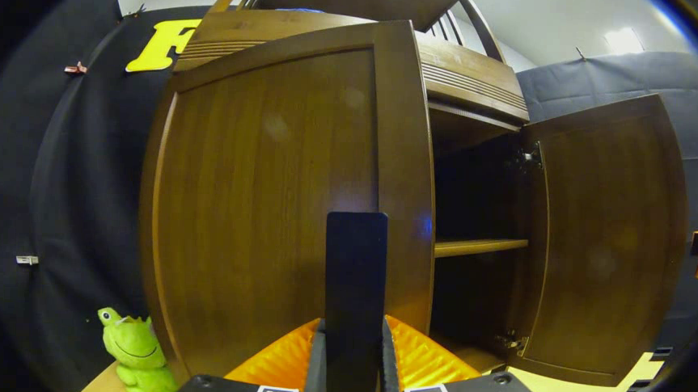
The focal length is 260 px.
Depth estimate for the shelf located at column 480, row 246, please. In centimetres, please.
32.5 centimetres.
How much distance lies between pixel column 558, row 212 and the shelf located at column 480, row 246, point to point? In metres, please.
0.152 metres.
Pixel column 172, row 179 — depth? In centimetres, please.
21.1 centimetres.
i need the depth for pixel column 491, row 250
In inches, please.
13.1 inches.
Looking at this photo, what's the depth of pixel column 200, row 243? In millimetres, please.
194 millimetres.
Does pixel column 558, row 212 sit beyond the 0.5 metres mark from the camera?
No.
